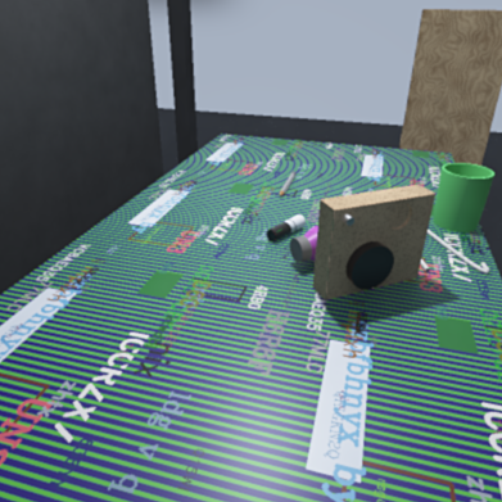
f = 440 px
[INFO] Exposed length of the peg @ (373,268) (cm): 1.2 cm
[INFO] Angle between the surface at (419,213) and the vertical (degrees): 0 degrees
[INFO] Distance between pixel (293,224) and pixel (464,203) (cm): 23.6 cm
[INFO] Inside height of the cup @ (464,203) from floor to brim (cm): 7.7 cm
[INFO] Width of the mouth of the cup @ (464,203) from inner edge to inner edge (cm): 6.1 cm
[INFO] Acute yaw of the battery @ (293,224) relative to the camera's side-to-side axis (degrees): 47 degrees
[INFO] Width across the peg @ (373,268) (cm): 5.3 cm
